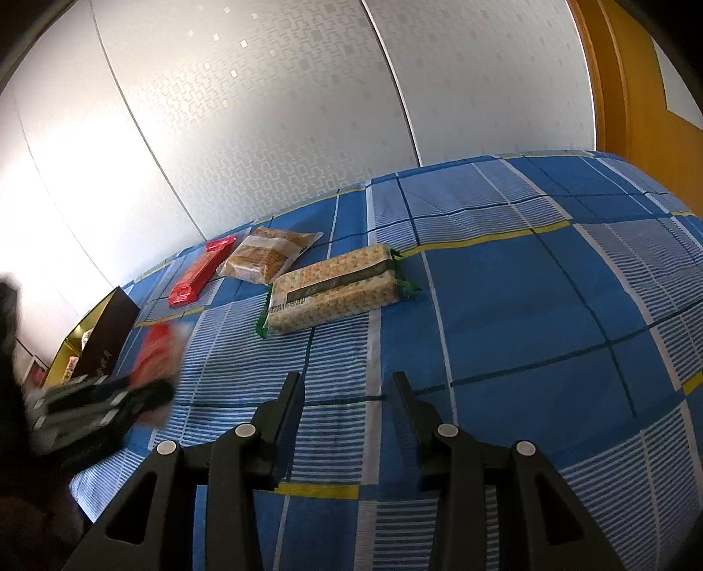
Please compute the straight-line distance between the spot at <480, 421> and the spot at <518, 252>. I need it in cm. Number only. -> 12
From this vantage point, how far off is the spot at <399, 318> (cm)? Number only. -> 15
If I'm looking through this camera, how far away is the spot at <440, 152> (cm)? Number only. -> 33
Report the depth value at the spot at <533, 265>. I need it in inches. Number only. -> 6
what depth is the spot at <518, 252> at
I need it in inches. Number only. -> 6
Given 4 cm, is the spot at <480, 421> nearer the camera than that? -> no
